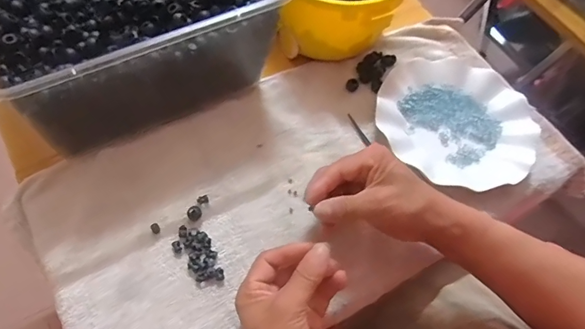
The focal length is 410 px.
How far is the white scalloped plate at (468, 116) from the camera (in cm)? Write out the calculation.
Opposite edges: (375, 125), (538, 125)
True size ≈ 20.0 cm
Apparent size = 538 - 375 = 163 px
Depth = focal length · true size / apparent size = 410 · 20.0 / 163 = 50.3 cm
